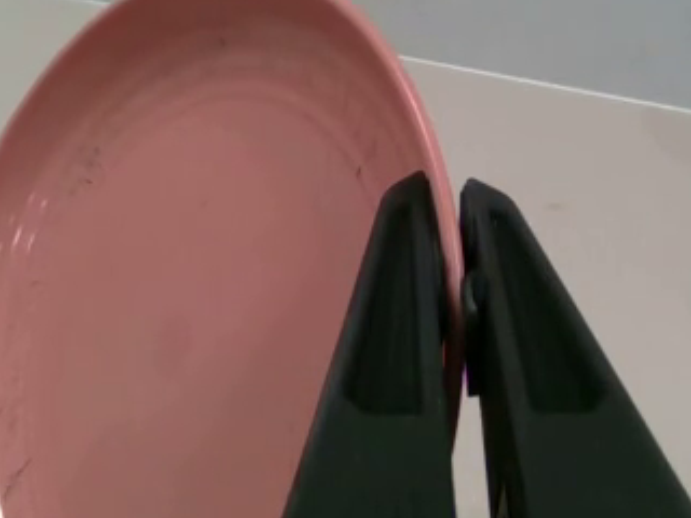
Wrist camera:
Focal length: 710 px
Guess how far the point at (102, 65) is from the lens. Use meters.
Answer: 0.179 meters
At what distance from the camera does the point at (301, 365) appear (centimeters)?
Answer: 14.5 centimeters
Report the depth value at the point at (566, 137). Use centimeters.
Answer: 67.5 centimeters
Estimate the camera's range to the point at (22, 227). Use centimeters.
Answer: 19.7 centimeters
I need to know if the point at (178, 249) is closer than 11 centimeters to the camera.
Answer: no
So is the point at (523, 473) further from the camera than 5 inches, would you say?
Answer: no
